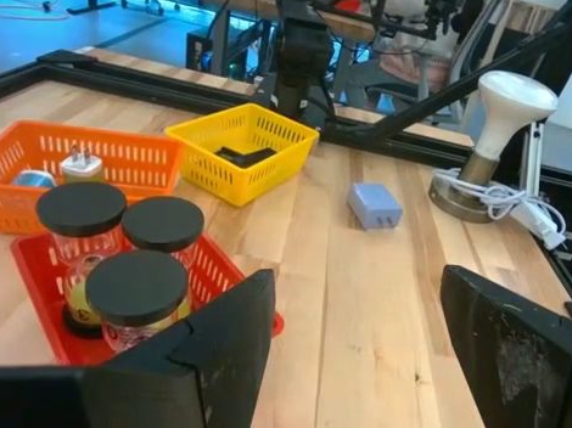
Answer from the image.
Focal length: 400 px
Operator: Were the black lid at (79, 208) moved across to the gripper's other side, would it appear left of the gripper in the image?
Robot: no
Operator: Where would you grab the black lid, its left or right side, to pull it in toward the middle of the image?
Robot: right
